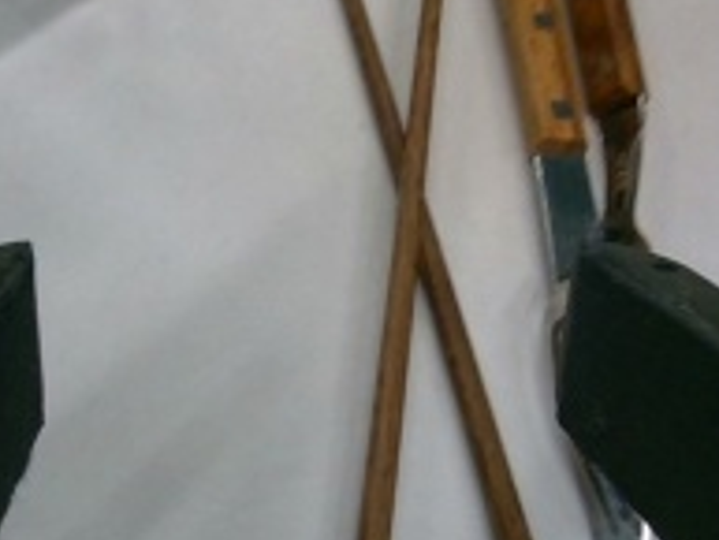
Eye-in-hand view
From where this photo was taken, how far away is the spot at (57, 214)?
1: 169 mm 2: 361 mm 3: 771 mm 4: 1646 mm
1
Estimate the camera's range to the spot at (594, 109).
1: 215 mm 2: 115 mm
1
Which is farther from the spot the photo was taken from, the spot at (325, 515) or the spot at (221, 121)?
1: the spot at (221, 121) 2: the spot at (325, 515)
1
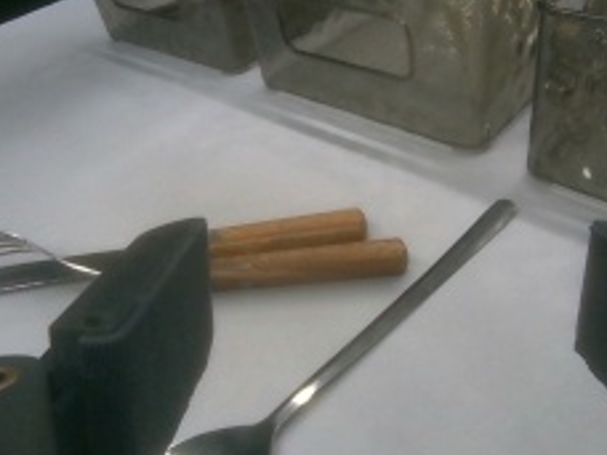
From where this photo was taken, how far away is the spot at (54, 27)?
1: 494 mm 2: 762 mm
1
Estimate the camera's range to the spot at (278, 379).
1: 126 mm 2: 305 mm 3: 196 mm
3
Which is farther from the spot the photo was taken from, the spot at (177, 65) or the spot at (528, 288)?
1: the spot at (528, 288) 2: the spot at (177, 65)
2
